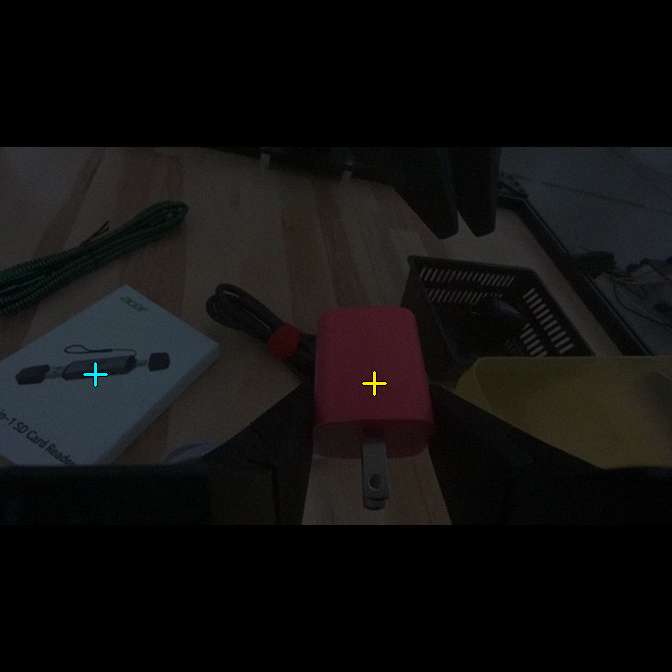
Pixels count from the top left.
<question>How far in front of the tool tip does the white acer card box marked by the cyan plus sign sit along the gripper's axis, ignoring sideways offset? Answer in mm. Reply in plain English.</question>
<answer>The white acer card box marked by the cyan plus sign: 84 millimetres.</answer>
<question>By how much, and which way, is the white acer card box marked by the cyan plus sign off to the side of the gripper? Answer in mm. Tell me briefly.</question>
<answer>From here, 154 millimetres to the left.</answer>
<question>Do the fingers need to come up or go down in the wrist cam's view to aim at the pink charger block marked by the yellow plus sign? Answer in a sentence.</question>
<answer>Shift up, then it points at the pink charger block marked by the yellow plus sign.</answer>
